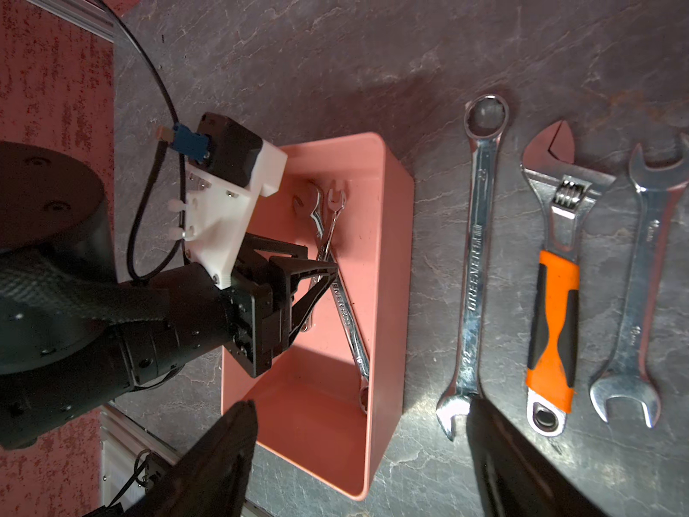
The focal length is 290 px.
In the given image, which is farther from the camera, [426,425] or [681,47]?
[426,425]

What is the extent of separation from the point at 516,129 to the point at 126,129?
2.156 feet

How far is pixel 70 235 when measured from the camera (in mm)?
108

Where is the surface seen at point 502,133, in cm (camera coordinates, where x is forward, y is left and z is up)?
(21.7, -12.3, 9.0)

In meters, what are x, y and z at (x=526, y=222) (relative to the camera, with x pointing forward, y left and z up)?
(0.215, -0.140, 0.025)

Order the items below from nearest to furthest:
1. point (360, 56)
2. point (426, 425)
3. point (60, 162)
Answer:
point (60, 162), point (426, 425), point (360, 56)

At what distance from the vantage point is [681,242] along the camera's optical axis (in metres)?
0.170

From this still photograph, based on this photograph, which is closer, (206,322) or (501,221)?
(206,322)

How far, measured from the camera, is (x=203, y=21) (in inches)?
16.78

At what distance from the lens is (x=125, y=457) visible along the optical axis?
0.589 metres

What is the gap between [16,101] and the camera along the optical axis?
517 millimetres

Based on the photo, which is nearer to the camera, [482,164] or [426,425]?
[482,164]

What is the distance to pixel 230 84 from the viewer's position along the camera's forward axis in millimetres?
397

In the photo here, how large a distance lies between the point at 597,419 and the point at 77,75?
89.8 centimetres

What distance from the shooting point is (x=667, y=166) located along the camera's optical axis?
16.9 centimetres

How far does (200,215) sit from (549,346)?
0.251 m

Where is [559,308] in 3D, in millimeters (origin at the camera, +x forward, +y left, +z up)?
(194, -149, -32)

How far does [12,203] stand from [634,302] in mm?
316

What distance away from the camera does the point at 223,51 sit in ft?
1.324

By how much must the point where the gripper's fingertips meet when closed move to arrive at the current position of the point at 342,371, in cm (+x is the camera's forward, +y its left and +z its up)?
(21.2, 0.7, -6.1)

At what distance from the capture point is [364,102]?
0.288m

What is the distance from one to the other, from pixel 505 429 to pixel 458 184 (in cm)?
19.8

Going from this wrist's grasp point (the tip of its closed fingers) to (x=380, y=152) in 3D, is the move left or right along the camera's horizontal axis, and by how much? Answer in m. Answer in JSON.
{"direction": "right", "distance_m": 0.019}

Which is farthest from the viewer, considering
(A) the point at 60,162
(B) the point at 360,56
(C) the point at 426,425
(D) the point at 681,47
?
(B) the point at 360,56

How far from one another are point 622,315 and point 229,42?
1.659 ft

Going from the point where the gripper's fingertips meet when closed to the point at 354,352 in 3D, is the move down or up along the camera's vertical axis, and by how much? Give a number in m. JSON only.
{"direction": "down", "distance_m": 0.039}

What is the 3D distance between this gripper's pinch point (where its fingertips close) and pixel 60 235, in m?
0.118
